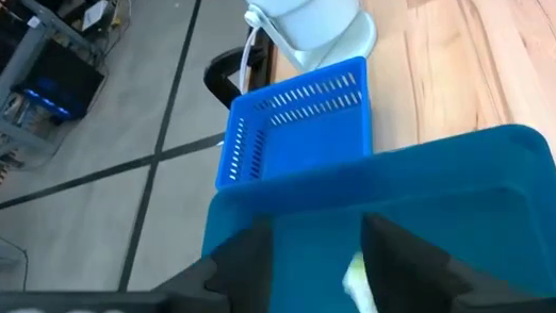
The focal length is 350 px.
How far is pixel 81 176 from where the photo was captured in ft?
7.981

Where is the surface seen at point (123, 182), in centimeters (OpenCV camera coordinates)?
(-93.8, 16.0, 211.2)

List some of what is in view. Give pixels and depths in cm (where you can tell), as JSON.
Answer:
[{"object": "teal bin", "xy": [458, 202], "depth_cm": 26.0}, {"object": "packet", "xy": [363, 292]}, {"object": "white jug", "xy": [303, 5], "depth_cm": 32.8}]

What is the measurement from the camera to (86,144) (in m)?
2.622

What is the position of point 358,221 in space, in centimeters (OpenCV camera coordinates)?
(7.0, 5.7, 29.6)

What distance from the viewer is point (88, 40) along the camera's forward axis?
3527mm

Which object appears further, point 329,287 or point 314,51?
point 314,51

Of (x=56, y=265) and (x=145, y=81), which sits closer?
(x=56, y=265)

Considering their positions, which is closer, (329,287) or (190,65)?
(329,287)

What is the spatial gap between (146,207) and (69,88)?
1.567m

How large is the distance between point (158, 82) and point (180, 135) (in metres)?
0.676

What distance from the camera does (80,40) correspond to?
3281 millimetres

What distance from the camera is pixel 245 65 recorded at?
1.497 ft

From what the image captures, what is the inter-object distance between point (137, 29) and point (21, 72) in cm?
99.8

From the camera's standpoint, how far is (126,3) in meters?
3.662

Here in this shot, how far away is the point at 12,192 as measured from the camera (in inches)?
116.40

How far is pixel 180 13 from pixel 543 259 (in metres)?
3.061

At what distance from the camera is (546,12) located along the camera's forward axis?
0.297 m
